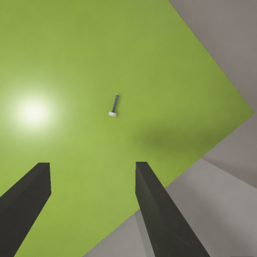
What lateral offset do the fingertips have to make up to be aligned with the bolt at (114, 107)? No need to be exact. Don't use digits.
right by two centimetres

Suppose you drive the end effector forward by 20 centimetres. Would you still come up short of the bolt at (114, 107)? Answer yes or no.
no

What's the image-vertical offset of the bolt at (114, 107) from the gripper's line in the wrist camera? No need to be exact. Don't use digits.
up by four centimetres

